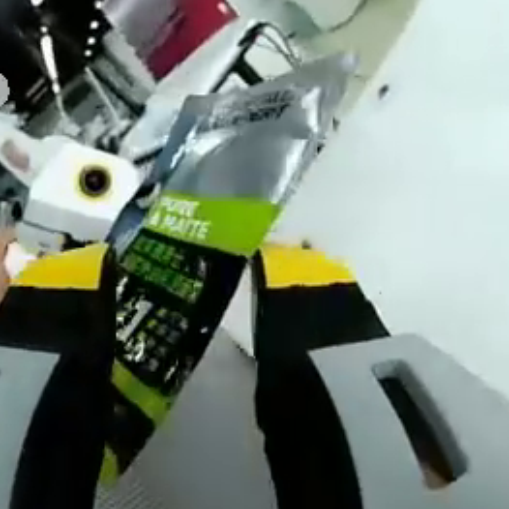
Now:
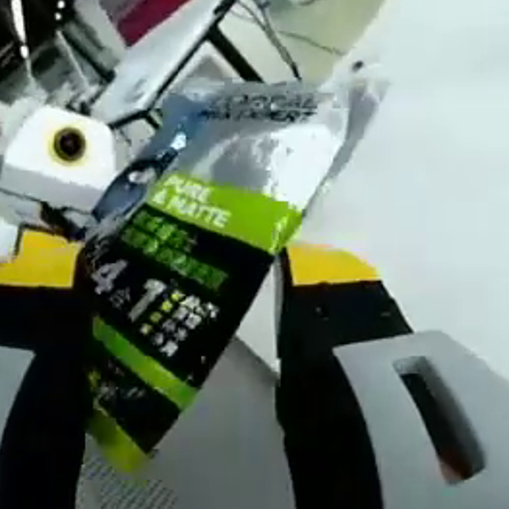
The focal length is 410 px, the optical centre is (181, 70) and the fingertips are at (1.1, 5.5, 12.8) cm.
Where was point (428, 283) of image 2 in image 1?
[438, 302]
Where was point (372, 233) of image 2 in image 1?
[390, 256]
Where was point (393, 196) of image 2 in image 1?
[412, 218]
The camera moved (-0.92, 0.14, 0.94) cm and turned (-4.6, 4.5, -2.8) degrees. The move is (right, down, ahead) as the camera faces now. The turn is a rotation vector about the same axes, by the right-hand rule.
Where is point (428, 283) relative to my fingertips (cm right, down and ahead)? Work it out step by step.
In image 1: (438, 302)
Lens distortion: too large to triangulate
Depth by eye ≈ 20.8 cm
Right of the camera ≈ 16.3 cm
Down from the camera ≈ 14.1 cm
From the fingertips = (right, down, depth) - fingertips = (16.3, 14.1, 20.8) - (1.1, 5.5, 12.8) = (15.2, 8.6, 8.0) cm
Between the fingers? no
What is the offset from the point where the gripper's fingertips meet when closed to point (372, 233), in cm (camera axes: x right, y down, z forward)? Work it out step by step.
In image 1: (390, 256)
Lens distortion: too large to triangulate
Depth by eye ≈ 28.8 cm
Right of the camera ≈ 15.5 cm
Down from the camera ≈ 13.2 cm
From the fingertips = (right, down, depth) - fingertips = (15.5, 13.2, 28.8) - (1.1, 5.5, 12.8) = (14.4, 7.7, 16.0) cm
Between the fingers? no
